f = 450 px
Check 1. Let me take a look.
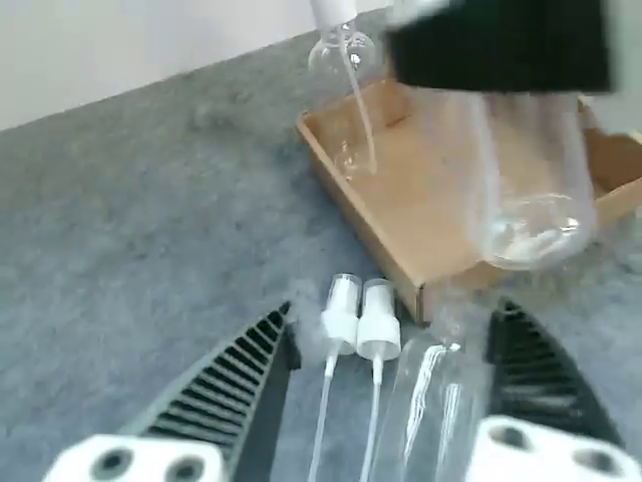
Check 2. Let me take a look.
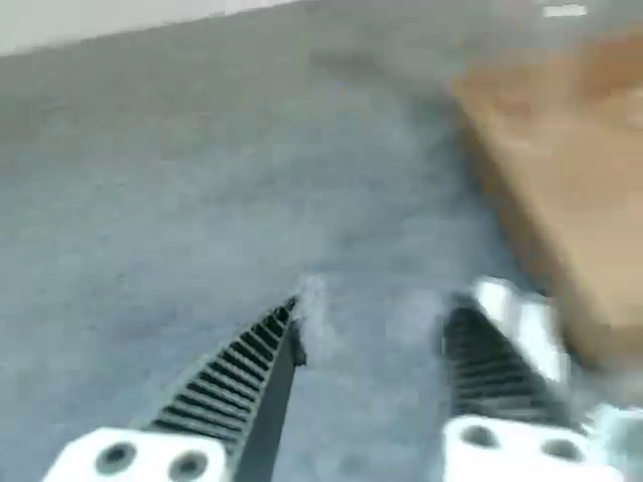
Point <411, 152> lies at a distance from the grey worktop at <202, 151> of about 141 mm.
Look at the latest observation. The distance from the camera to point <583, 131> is 267 mm.
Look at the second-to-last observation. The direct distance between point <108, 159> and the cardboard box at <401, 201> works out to 247 mm.
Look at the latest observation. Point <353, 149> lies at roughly 292 mm from the camera.
